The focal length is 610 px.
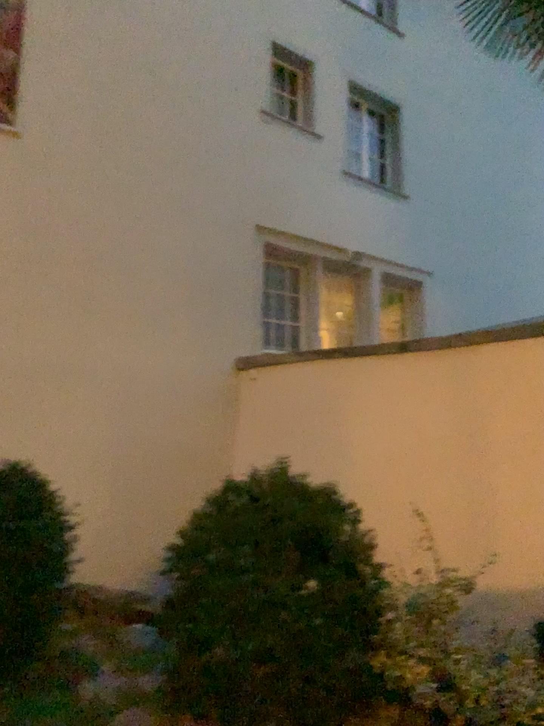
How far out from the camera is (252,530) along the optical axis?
249cm

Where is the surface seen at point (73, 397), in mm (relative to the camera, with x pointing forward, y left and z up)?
(4895, 1588, -337)

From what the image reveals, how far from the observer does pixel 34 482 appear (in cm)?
277

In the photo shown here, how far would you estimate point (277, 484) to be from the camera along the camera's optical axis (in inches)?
104

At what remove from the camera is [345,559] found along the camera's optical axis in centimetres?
240

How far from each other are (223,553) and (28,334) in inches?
117

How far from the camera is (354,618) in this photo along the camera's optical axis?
2.28 meters

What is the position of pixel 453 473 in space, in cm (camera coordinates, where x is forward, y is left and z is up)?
(443, -133, -86)

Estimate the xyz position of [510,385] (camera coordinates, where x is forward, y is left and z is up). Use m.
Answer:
(4.28, -1.68, -0.22)

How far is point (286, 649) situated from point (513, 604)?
2.37m

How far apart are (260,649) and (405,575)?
2.50 m

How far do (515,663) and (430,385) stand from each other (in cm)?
263

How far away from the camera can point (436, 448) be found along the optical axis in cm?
455

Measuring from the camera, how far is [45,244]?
15.9 feet

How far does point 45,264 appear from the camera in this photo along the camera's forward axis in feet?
15.9

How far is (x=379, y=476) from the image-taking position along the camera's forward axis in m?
4.79

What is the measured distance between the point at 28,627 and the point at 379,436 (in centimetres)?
300
